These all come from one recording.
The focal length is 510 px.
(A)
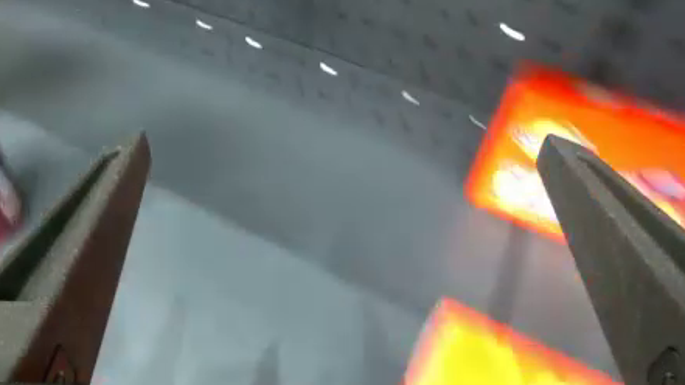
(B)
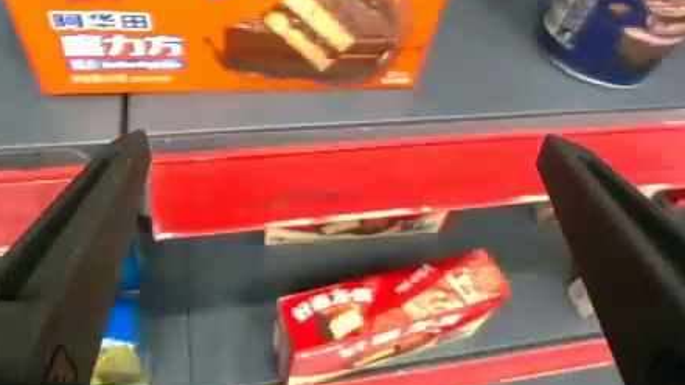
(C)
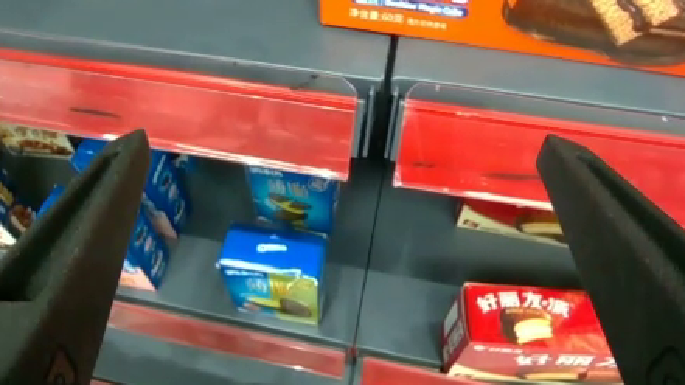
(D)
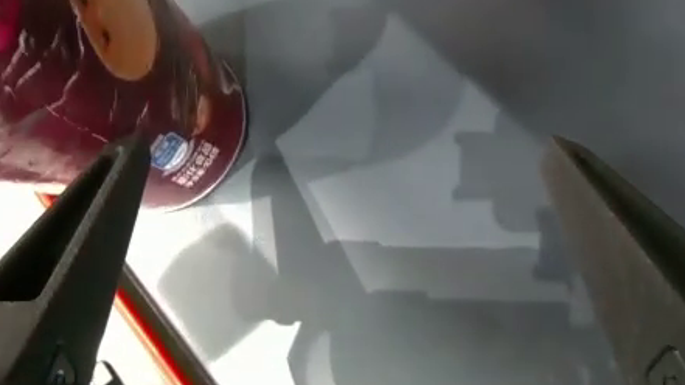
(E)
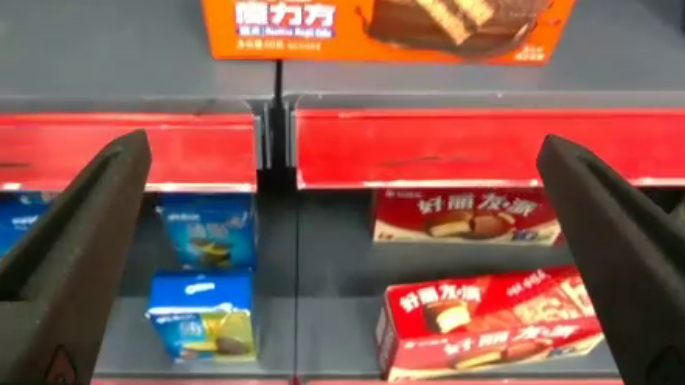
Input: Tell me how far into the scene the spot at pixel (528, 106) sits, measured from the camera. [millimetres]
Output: ~259 mm
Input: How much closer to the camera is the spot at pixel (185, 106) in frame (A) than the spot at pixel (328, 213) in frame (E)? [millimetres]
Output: 239 mm
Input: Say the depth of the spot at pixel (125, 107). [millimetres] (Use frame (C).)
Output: ~239 mm
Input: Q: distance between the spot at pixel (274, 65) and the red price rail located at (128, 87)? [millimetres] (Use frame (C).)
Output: ~71 mm
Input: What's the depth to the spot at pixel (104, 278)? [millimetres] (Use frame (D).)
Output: ~94 mm
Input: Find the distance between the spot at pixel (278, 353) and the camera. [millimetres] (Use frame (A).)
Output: ~295 mm
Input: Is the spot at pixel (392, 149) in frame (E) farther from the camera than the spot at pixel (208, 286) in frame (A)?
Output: No
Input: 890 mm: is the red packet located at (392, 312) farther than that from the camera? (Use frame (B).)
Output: No
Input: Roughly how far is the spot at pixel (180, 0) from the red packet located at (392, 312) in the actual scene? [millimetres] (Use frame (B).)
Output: ~390 mm
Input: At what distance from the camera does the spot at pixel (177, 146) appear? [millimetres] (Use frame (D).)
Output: ~151 mm
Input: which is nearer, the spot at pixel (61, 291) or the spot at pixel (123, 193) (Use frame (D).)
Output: The spot at pixel (61, 291)
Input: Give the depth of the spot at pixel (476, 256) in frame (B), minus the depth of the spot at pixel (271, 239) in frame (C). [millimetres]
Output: 74 mm
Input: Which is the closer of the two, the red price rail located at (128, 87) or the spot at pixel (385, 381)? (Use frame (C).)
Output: The red price rail located at (128, 87)
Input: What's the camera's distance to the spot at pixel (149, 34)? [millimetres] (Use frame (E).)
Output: ~279 mm
